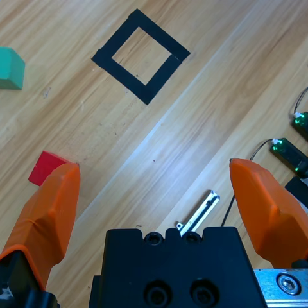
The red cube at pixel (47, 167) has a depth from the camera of 296 millimeters.
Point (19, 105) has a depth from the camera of 335 millimeters.
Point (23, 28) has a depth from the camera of 344 millimeters.
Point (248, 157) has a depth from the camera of 368 millimeters.
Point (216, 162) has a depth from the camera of 363 millimeters.
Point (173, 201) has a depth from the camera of 351 millimeters.
